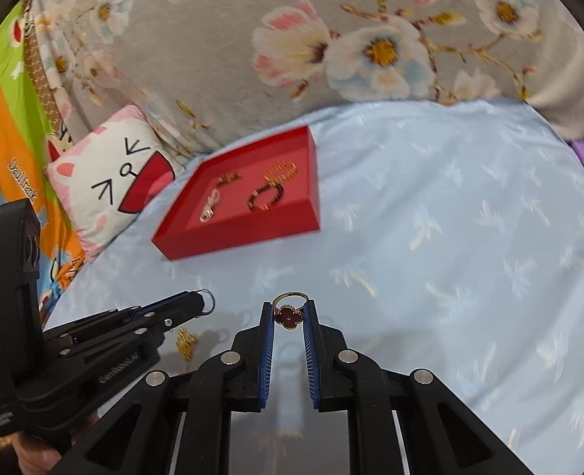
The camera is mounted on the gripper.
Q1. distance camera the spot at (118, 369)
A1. 2.9 in

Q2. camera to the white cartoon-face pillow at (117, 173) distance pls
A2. 19.5 in

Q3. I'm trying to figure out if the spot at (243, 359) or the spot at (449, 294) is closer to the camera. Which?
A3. the spot at (243, 359)

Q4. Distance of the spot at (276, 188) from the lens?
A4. 15.4 in

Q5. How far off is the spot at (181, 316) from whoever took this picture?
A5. 5.8 in

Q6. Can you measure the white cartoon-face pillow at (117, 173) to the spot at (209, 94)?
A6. 11.9 in

